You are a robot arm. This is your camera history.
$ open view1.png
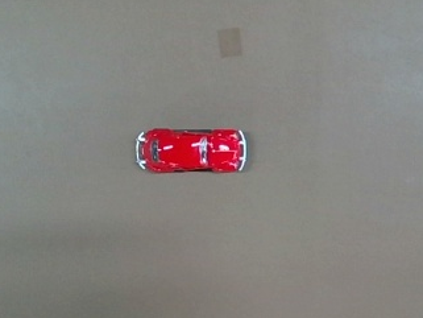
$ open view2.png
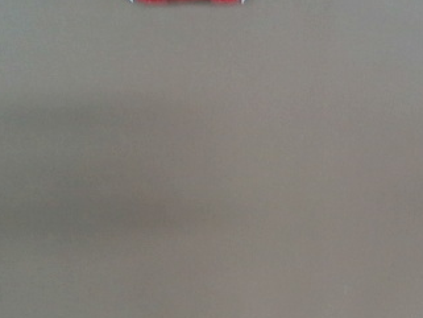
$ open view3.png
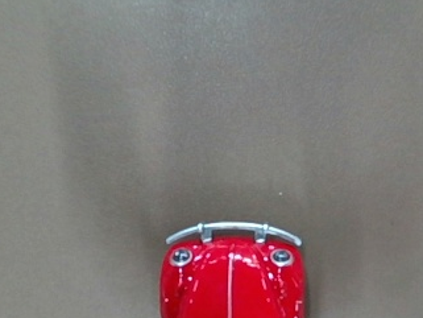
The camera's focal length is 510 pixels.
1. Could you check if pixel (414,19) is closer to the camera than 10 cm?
No
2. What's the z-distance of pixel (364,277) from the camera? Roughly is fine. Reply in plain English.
The camera sees pixel (364,277) at a depth of 17 cm.
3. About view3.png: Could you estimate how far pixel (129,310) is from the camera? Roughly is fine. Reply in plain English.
The camera is separated from pixel (129,310) by 18 cm.
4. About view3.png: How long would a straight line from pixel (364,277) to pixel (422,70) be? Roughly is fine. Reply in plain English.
A string stretched from pixel (364,277) to pixel (422,70) would measure 7 cm.
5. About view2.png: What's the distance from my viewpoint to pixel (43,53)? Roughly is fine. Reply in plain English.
By my estimate, pixel (43,53) is 54 cm from the camera.
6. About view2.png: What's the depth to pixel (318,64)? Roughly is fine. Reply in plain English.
The range from the camera to pixel (318,64) is 51 cm.
